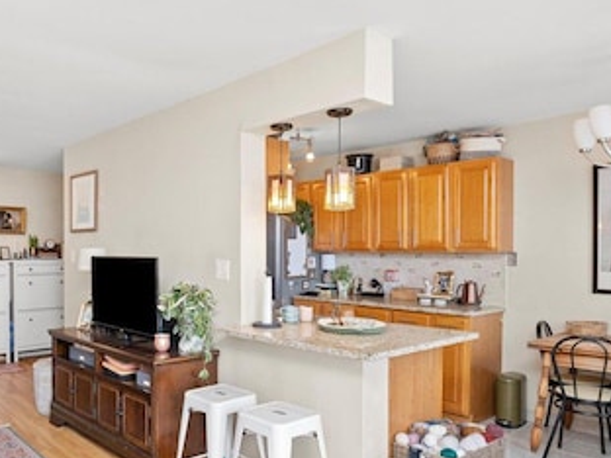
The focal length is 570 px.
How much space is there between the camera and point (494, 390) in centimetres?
487

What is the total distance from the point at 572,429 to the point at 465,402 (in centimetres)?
78

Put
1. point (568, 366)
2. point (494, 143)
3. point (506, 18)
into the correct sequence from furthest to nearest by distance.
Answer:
point (494, 143) > point (568, 366) > point (506, 18)

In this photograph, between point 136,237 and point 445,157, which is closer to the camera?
point 136,237

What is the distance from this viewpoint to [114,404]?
3423mm

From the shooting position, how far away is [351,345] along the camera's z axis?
2.79 m

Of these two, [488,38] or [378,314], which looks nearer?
[488,38]

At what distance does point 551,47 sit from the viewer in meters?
3.20

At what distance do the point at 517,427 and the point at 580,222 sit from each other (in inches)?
64.7

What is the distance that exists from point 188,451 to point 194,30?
2.32 metres

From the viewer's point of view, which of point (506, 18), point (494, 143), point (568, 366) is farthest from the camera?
point (494, 143)

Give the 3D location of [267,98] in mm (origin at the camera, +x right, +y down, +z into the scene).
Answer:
(-237, -741, 3272)

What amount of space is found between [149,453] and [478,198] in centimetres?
328

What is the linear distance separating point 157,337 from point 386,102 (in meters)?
1.84

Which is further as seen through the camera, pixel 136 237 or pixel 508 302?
pixel 508 302

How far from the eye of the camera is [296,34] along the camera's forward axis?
279cm

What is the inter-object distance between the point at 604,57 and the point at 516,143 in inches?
66.4

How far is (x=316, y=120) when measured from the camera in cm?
322

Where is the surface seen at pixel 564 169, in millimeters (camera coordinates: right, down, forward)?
(1942, -456, 4840)

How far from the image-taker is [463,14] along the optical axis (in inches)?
106

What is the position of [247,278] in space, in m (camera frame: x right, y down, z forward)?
(-0.37, 0.30, 3.42)

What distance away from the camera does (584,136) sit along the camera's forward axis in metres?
3.33

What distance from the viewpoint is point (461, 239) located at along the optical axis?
16.6 ft
